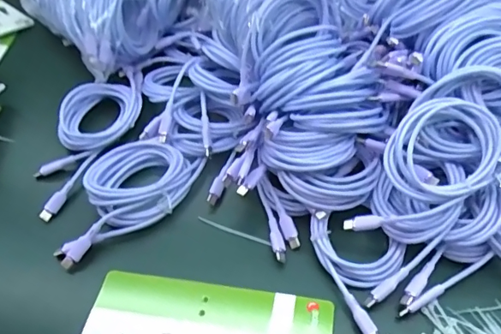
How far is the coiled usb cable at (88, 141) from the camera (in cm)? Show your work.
Edge pixels: (139, 71), (44, 221)
Real span ≈ 17.1 cm
Span in the image = √((139 − 44)² + (221 − 71)²) = 178 px
Focal length ≈ 480 px
Distance = focal length × real span / span in the image = 480 × 17.1 / 178 = 46.1 cm
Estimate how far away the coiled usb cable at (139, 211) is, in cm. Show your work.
Edge pixels: (54, 253), (198, 176)
Real span ≈ 14.0 cm
Span in the image = √((198 − 54)² + (253 − 176)²) = 163 px
Distance = focal length × real span / span in the image = 480 × 14.0 / 163 = 41.2 cm
